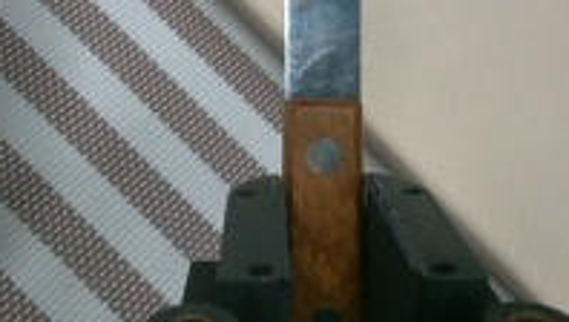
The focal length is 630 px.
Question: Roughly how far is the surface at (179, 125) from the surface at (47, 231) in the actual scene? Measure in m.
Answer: 0.046

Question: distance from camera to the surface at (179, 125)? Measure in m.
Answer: 0.175

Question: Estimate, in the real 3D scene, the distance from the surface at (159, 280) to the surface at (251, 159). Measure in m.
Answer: 0.043

